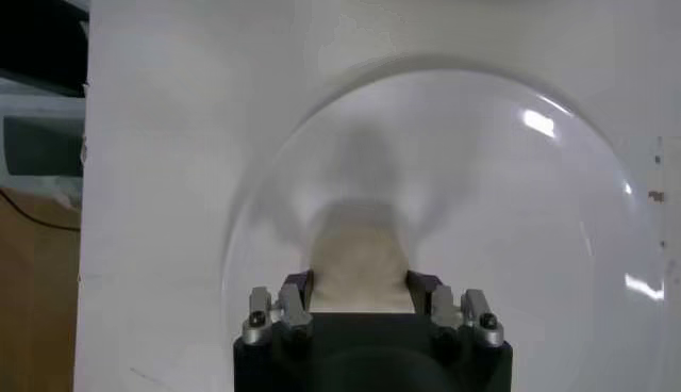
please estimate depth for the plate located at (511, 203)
About 266 mm.
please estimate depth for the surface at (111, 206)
About 251 mm.
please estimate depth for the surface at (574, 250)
About 269 mm.
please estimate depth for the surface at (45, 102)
About 718 mm.
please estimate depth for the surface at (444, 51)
About 269 mm.
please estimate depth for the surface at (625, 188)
About 257 mm.
